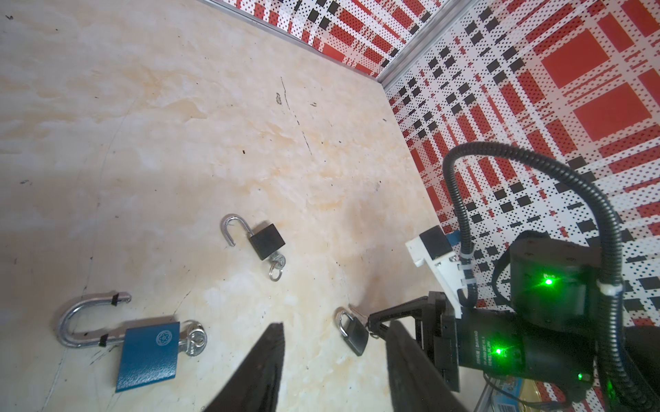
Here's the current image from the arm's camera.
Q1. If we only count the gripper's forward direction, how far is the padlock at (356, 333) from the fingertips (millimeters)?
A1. About 132 mm.

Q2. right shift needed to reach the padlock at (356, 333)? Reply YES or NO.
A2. YES

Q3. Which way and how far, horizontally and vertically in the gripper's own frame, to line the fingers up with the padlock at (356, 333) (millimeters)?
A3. 29 mm to the right, 181 mm down.

